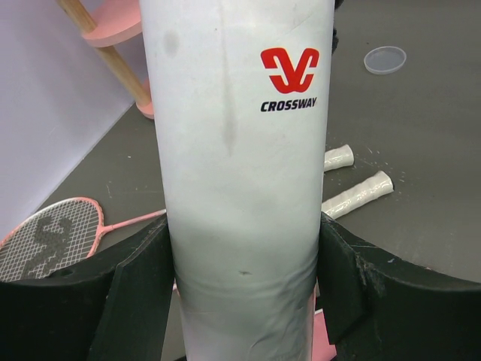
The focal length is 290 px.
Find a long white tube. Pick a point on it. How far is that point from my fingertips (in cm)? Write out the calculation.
Where the fingertips would meet: at (246, 218), depth ~ 14.9 cm
Long white tube: at (239, 69), depth ~ 8.1 cm
Forward = object depth - fingertip depth = 8.1 - 14.9 = -6.8 cm
Right of the fingertips ~ -0.2 cm
Down from the fingertips ~ -5.0 cm
Distance = sqrt(forward**2 + right**2 + down**2) = sqrt((-6.8)**2 + (-0.2)**2 + (-5.0)**2) = 8.4 cm
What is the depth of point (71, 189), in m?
0.59
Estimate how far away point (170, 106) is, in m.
0.09
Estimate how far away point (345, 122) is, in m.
0.47
